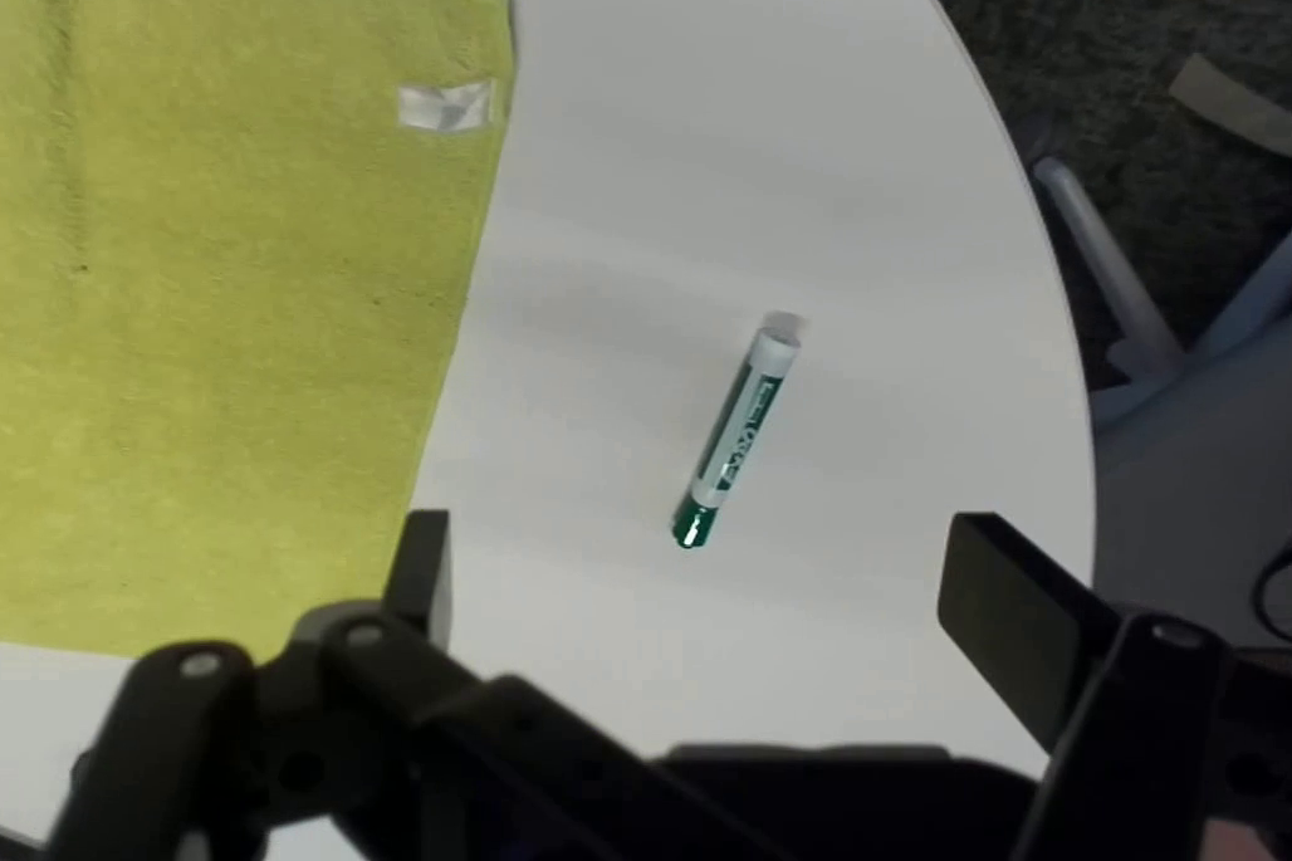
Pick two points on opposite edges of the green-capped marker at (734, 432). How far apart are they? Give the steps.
Real span ≈ 13.4 cm
Edges: (682, 549), (789, 313)
Span in pixels = √((789 - 682)² + (549 - 313)²) = 259 px
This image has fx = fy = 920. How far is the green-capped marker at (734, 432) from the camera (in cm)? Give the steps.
Distance from the camera = focal length · real span / span in pixels = 920 · 13.4 / 259 = 47.6 cm
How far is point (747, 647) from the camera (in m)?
0.519
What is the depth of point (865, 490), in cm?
47.1
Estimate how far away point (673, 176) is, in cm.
38.8
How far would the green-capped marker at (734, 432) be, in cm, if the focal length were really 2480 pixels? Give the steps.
Distance from the camera = focal length · real span / span in pixels = 2480 · 13.4 / 259 = 128.3 cm
